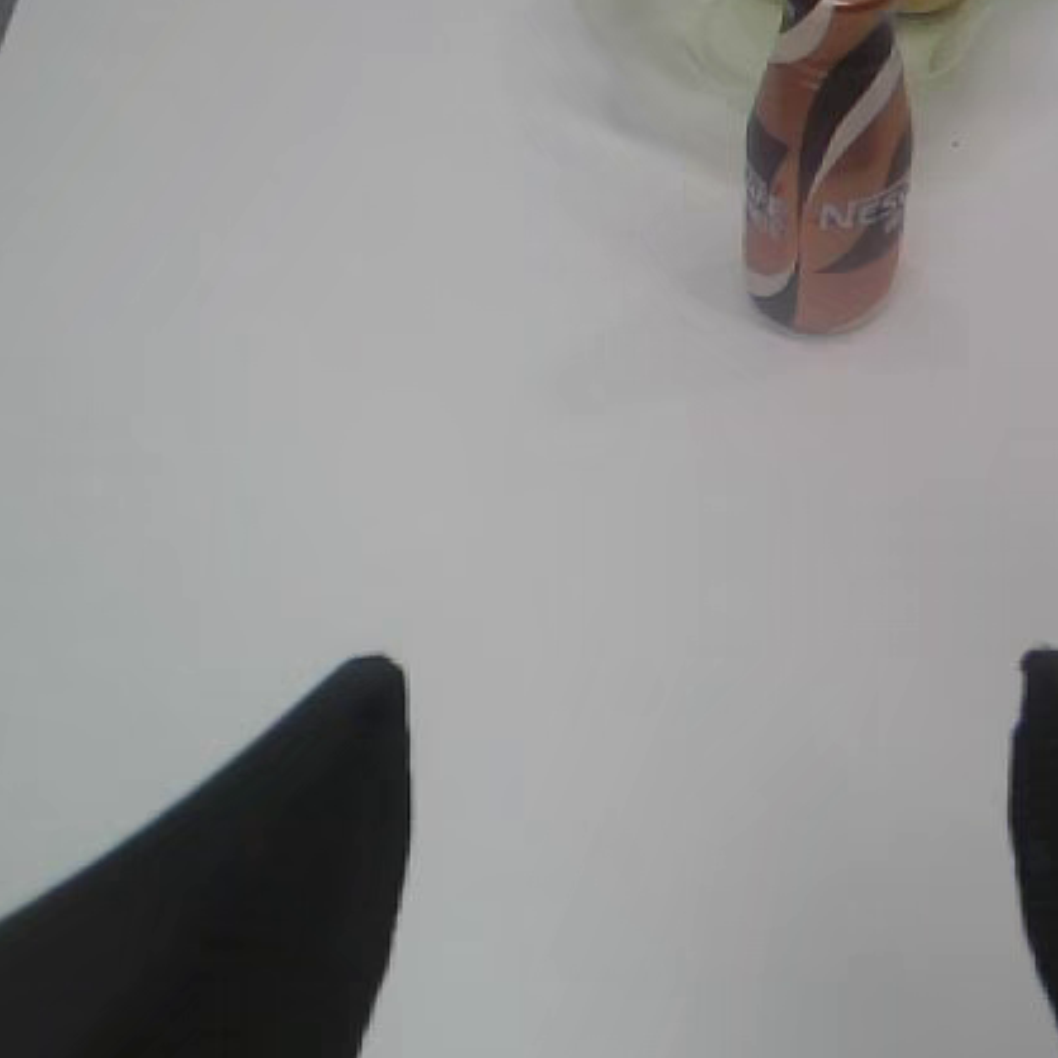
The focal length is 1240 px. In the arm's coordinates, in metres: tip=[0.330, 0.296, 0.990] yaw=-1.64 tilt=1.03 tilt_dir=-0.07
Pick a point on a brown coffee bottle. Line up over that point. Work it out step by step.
Brown coffee bottle: at (823, 180)
Spot straight below the gripper: below the picture
Gap right in the picture ≈ 0.041 m
Gap up in the picture ≈ 0.260 m
Picture right, in the arm's axes = (cos(yaw), sin(yaw)) = (cos(-1.64), sin(-1.64)) = (-0.069, -0.998)
Picture up, in the arm's axes = (-sin(yaw), cos(yaw)) = (0.998, -0.069)
Move = gap right · picture right + gap up · picture up = 0.041 · (-0.069, -0.998) + 0.260 · (0.998, -0.069) = (0.257, -0.059) m
Target = tip + move = (0.330, 0.296) + (0.257, -0.059) = (0.587, 0.237) m
Length of the move = √(0.257² + (-0.059)²) = 0.264 m
Lined up already (within 0.02 m)? 0.264 ≥ 0.02, so no
